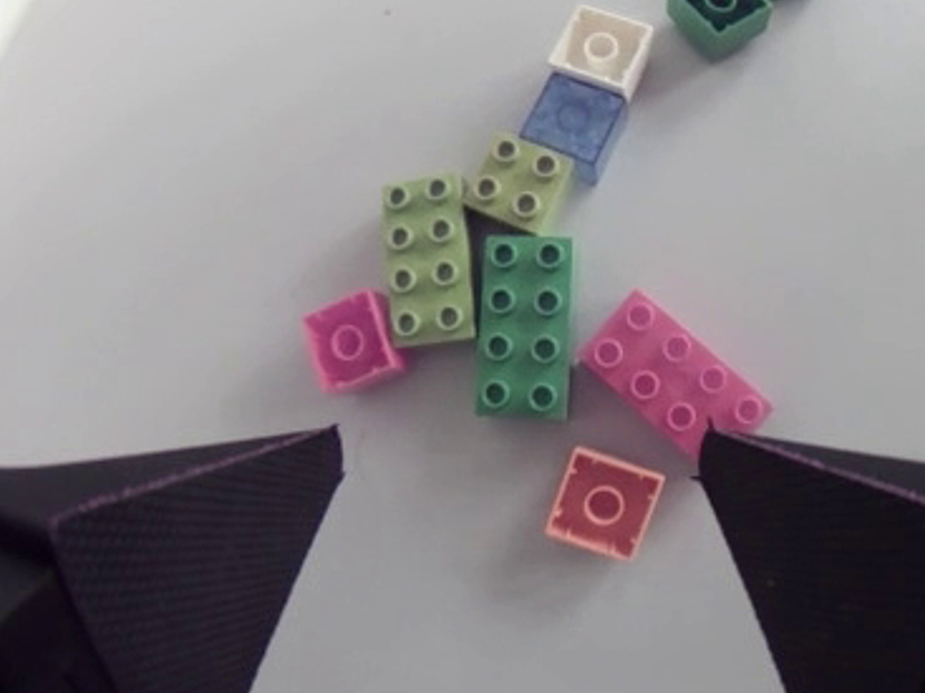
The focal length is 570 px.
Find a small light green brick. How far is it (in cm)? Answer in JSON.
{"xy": [427, 235], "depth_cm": 20.6}
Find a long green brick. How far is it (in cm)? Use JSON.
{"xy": [522, 371], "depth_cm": 19.0}
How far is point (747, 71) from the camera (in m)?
0.212
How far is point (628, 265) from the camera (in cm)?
21.0
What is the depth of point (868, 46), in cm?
20.3
